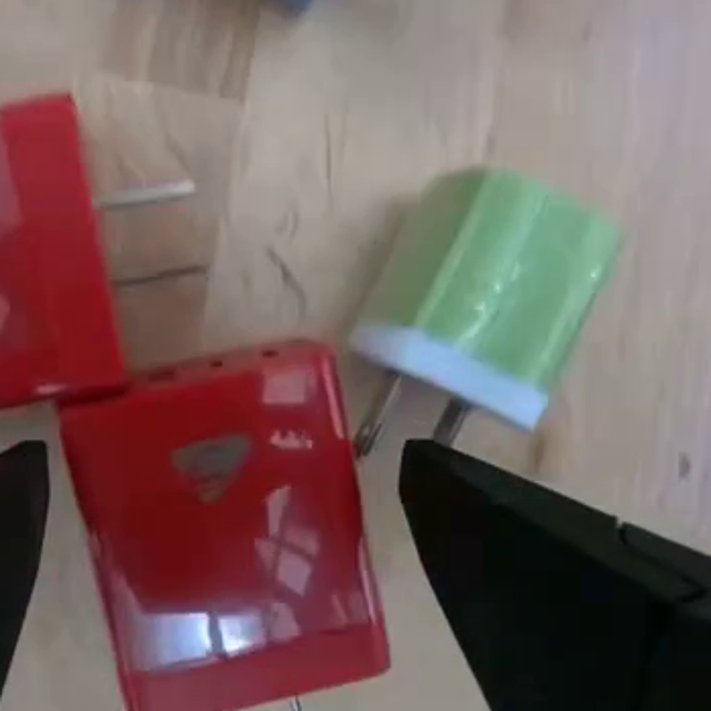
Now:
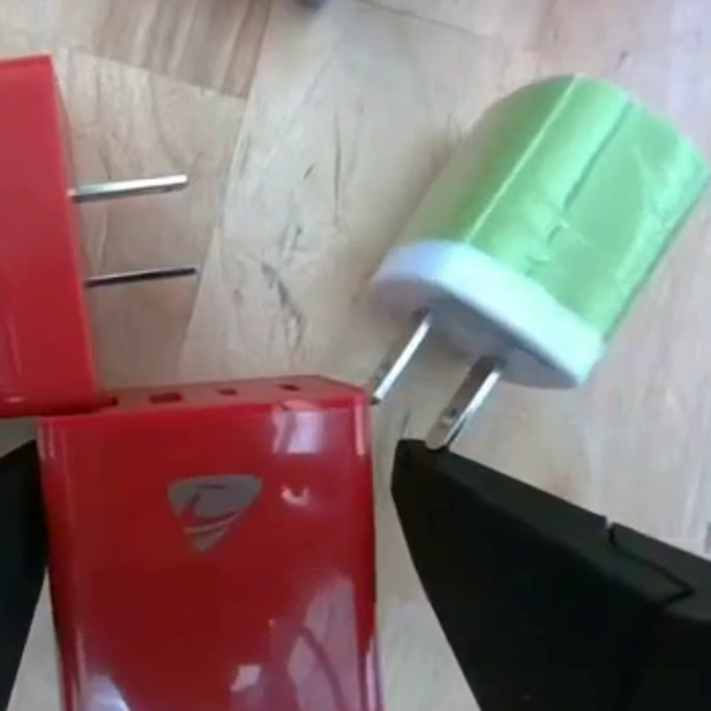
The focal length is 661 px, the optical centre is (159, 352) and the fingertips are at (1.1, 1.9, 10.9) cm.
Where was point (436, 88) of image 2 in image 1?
[415, 78]
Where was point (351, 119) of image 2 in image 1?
[338, 114]
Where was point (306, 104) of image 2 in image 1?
[297, 102]
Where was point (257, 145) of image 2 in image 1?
[255, 143]
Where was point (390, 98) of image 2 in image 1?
[372, 90]
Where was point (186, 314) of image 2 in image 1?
[200, 298]
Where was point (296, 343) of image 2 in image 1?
[299, 313]
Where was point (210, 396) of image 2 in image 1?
[205, 369]
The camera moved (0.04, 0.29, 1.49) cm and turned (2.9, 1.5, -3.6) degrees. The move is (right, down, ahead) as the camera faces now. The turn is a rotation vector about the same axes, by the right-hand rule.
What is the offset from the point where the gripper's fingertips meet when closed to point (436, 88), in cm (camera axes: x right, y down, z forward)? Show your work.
In image 1: (415, 78)
Lens distortion: small
With the camera's turn undone = (415, 78) rotated by (-2.9, -1.5, 3.6) degrees = (406, 134)
Shift in y = 134 - 88 = 46 px
Pixels from centre = 134 - 352 = -218 px
Depth = (focal length × move down - pixels from centre × move ahead) / shift = (661 × 0.29 - (-218) × 1.49) / 46 = (191.69 - (-324.82)) / 46 = 516.51 / 46 = 11.2 cm
Right of the camera = (x - centre x) × depth / focal length = (436 - 159) × 11.2 / 661 = 4.7 cm
Down from the camera = (y - centre y) × depth / focal length = (88 - 352) × 11.2 / 661 = -4.5 cm
From the fingertips = (right, down, depth) - fingertips = (4.7, -4.5, 11.2) - (1.1, 1.9, 10.9) = (3.6, -6.4, 0.3) cm
If I closed now, would that point be between the fingertips? no
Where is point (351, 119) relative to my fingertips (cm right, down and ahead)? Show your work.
In image 1: (338, 114)
Lens distortion: small
With the camera's turn undone = (338, 114) rotated by (-2.9, -1.5, 3.6) degrees = (330, 163)
Shift in y = 163 - 119 = 44 px
Pixels from centre = 163 - 352 = -189 px
Depth = (focal length × move down - pixels from centre × move ahead) / shift = (661 × 0.29 - (-189) × 1.49) / 44 = (191.69 - (-281.61)) / 44 = 473.3 / 44 = 10.8 cm
Right of the camera = (x - centre x) × depth / focal length = (351 - 159) × 10.8 / 661 = 3.1 cm
Down from the camera = (y - centre y) × depth / focal length = (119 - 352) × 10.8 / 661 = -3.8 cm
From the fingertips = (right, down, depth) - fingertips = (3.1, -3.8, 10.8) - (1.1, 1.9, 10.9) = (2.0, -5.7, -0.1) cm
If I closed now, would that point be between the fingertips? no
